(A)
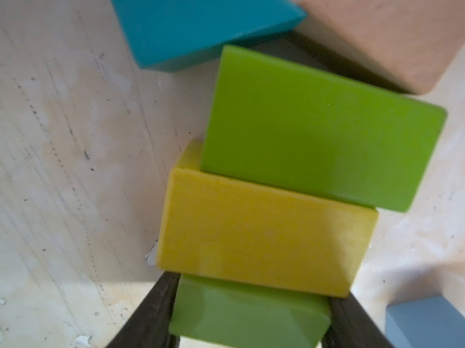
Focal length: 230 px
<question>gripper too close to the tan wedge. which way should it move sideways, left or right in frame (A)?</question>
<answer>left</answer>
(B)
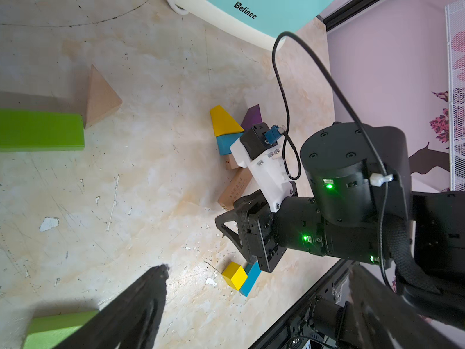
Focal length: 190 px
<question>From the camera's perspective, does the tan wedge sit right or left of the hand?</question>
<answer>left</answer>
